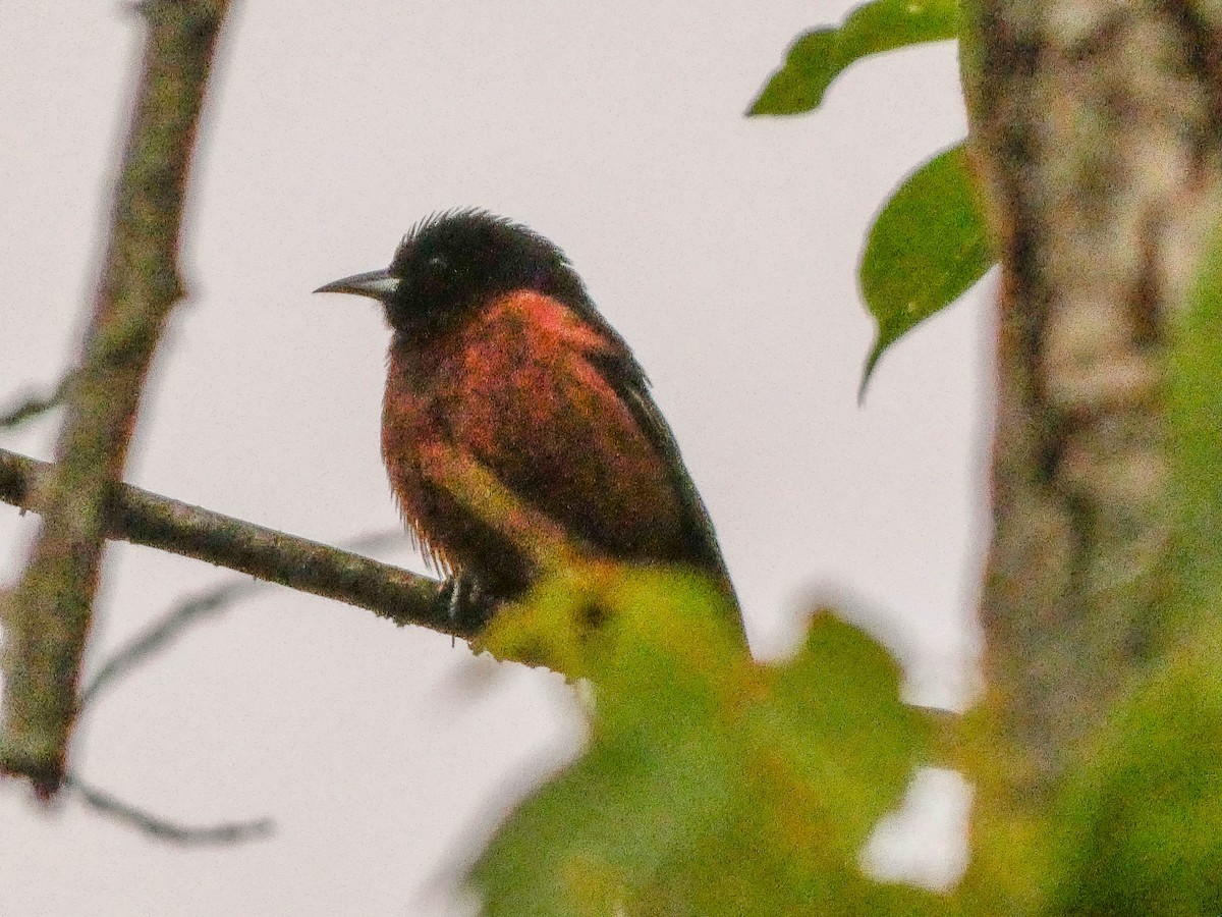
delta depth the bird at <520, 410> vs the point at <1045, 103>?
194 millimetres

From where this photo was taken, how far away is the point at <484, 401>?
404 millimetres

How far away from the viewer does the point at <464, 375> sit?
409 millimetres

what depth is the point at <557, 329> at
424 millimetres

